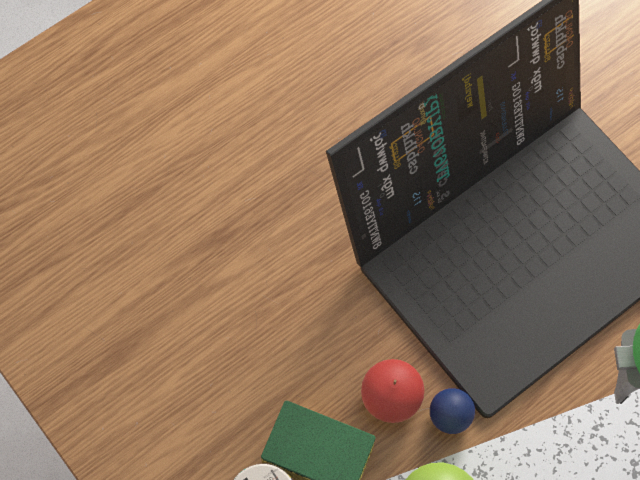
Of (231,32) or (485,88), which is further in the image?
(231,32)

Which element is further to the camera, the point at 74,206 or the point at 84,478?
the point at 74,206

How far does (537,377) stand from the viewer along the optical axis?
1269 mm

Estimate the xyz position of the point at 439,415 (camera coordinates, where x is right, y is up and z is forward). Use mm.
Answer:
(116, -171, 1228)

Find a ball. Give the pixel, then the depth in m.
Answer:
(452,411), 1.223 m

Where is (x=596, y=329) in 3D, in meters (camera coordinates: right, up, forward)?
(0.282, -0.091, 1.288)

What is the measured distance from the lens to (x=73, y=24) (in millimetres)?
1425

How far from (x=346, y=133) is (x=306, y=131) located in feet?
0.143

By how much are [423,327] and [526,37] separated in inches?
12.09

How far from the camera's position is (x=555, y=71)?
130.3cm

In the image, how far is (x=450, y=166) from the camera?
4.244 ft

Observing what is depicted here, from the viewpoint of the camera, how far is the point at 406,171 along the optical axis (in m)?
1.251

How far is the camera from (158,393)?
127.2 cm

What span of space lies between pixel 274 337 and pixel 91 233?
0.740 ft

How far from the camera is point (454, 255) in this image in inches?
51.75

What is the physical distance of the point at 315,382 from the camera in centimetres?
127.8

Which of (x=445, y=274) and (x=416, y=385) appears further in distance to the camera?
(x=445, y=274)

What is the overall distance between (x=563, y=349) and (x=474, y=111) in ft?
0.844
